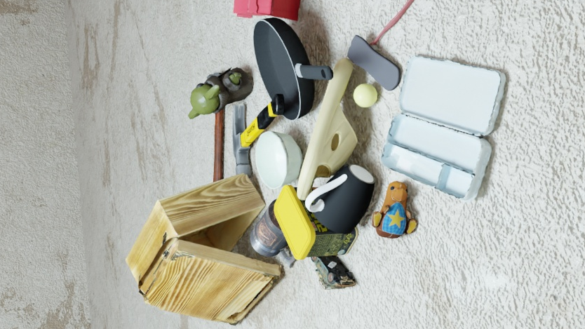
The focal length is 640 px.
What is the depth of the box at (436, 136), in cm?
93.9
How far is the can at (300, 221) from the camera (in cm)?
114.8
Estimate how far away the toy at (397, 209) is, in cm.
102.4
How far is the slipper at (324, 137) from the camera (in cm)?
109.7
